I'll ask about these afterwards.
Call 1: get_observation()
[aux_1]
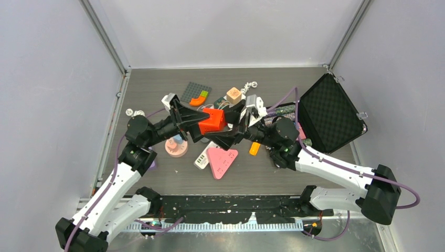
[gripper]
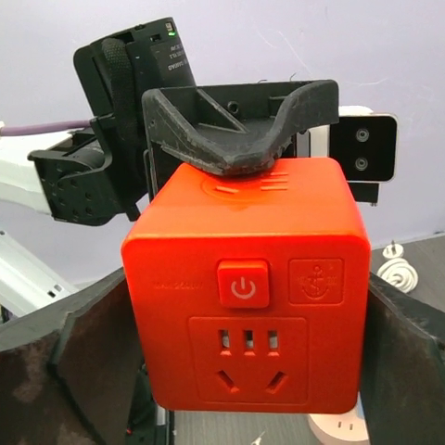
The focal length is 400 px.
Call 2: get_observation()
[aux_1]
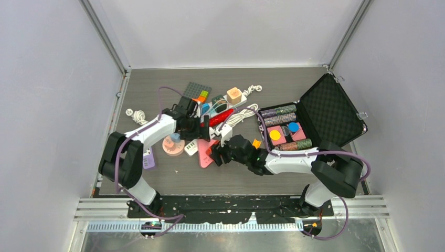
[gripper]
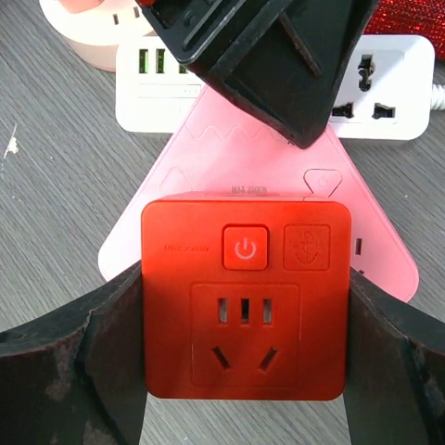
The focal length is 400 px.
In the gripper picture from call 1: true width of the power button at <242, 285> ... 0.5 in.
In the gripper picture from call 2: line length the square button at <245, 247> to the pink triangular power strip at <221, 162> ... 2.9 in.
